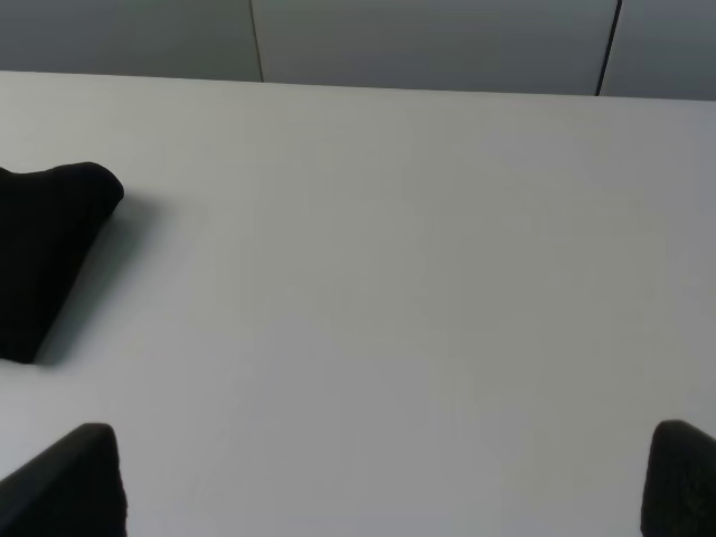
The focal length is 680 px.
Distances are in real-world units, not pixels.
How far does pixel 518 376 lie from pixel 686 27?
480mm

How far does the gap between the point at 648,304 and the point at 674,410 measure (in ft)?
0.274

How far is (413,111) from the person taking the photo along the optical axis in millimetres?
644

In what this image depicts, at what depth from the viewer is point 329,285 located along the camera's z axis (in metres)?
0.493

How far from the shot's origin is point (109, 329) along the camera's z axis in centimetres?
46.8

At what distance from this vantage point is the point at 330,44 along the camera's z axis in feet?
2.552

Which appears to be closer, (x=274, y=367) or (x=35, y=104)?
(x=274, y=367)

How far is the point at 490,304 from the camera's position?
48.0 centimetres

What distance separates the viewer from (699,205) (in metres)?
0.549

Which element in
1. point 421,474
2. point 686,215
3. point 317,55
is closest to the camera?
point 421,474

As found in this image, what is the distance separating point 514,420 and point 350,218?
0.677ft

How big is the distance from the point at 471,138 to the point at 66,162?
35.5 cm

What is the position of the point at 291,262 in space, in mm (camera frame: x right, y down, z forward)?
(-52, -6, 509)

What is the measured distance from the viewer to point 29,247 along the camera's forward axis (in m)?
0.480

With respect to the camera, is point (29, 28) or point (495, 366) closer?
point (495, 366)

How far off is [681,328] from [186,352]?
334 mm

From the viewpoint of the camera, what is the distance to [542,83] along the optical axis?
2.549 ft

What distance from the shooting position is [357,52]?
2.560ft

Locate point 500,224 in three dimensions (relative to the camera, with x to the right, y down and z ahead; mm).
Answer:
(110, -36, 536)

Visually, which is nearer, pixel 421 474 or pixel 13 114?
pixel 421 474

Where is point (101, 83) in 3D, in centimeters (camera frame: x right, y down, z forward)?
(-25.8, -18.6, 68.6)

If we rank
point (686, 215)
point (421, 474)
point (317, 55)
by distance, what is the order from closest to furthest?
point (421, 474)
point (686, 215)
point (317, 55)

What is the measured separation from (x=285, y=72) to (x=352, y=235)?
36.3cm
